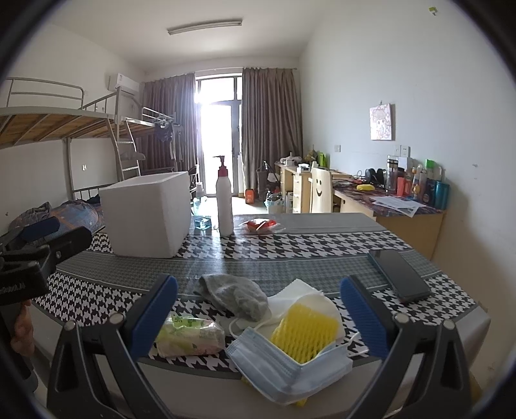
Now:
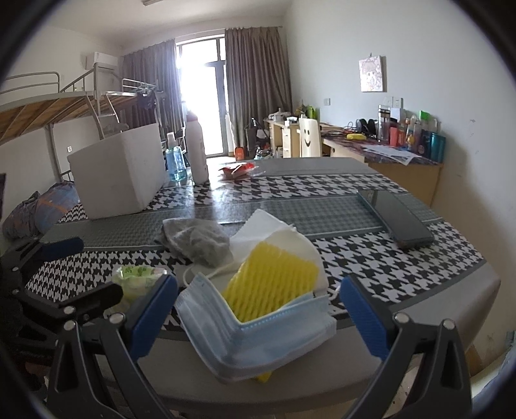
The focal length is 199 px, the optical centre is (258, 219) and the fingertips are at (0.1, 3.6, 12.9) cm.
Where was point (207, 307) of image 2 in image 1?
[261, 354]
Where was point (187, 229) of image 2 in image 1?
[229, 287]
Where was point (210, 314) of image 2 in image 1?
[265, 358]
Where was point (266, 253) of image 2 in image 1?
[300, 313]
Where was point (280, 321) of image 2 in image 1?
[319, 362]
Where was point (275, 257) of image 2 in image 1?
[307, 315]
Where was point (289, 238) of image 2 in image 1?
[317, 300]
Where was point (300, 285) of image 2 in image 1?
[326, 336]
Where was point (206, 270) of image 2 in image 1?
[251, 323]
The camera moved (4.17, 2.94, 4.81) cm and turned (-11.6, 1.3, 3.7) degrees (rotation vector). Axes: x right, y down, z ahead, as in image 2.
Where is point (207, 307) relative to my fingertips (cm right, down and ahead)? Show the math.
Match in image 1: (261, 354)
Lens distortion: too large to triangulate
Depth ~ 12.6 cm
Right of the camera ~ -3.6 cm
Down from the camera ~ 6.2 cm
From the fingertips = (right, down, depth) - fingertips = (-3.6, 6.2, 12.6) - (0.1, 3.6, 12.9) = (-3.7, 2.6, -0.3) cm
Between the fingers? no
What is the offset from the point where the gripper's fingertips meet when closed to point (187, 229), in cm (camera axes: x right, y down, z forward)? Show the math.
Match in image 1: (229, 287)
Lens distortion: small
Corrected for the turn = (229, 287) rotated by (11.6, -1.3, -3.7) degrees = (229, 246)
Parallax in x = 229 - 187 = 42 px
Pixels from centre = 229 - 258 = -29 px
Depth = (focal length * move right - pixels from centre * move ahead) / parallax = (199 * 4.17 - (-29) * 4.81) / 42 = (829.83 - (-139.49)) / 42 = 969.32 / 42 = 23.1 cm
Right of the camera ~ -8.6 cm
Down from the camera ~ 1.2 cm
From the fingertips = (right, down, depth) - fingertips = (-8.6, 1.2, 23.1) - (0.1, 3.6, 12.9) = (-8.7, -2.4, 10.2) cm
Between the fingers? no
